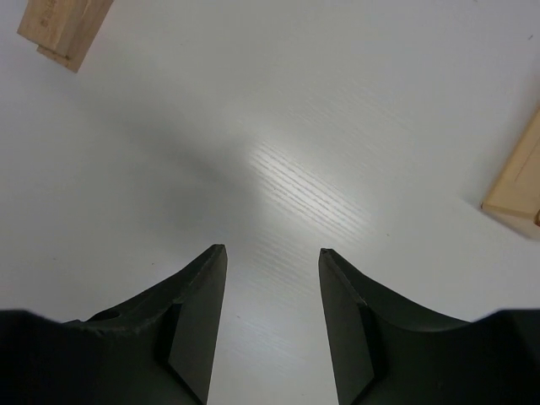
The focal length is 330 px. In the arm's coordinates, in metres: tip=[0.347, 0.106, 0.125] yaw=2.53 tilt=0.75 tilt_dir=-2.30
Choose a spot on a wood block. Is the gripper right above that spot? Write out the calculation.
Wood block: pixel (512, 202)
Where the gripper would land: (252, 213)
Gap right in the picture ≈ 0.238 m
Gap up in the picture ≈ 0.009 m
Picture right, in the arm's axes = (cos(yaw), sin(yaw)) = (cos(2.53), sin(2.53)) = (-0.819, 0.574)
Picture up, in the arm's axes = (-sin(yaw), cos(yaw)) = (-0.574, -0.819)
Move = gap right × picture right + gap up × picture up = 0.238 × (-0.819, 0.574) + 0.009 × (-0.574, -0.819) = (-0.200, 0.129) m
Target = tip + move = (0.347, 0.106) + (-0.200, 0.129) = (0.147, 0.235) m
Distance to move = √((-0.200)² + 0.129²) = 0.238 m
Lined up (within 0.02 m)? 0.238 ≥ 0.02, so no
